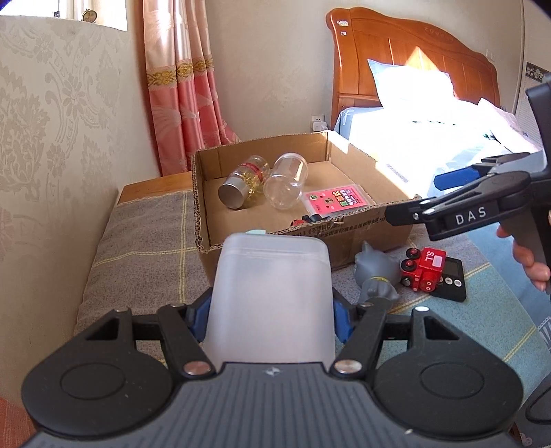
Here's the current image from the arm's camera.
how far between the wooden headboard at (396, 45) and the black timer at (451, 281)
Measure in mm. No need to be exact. My estimate is 1569mm.
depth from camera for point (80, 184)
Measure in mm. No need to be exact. Depth: 306mm.
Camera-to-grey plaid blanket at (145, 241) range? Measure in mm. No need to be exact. 329mm.
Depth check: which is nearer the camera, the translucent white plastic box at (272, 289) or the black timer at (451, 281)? The translucent white plastic box is nearer the lens.
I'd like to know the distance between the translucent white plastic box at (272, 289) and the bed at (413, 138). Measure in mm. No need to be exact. My estimate is 1113mm.
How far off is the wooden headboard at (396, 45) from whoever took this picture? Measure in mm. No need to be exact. Around 1119mm.
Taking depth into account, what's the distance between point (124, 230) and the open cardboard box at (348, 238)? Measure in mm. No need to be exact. Close to 318mm.
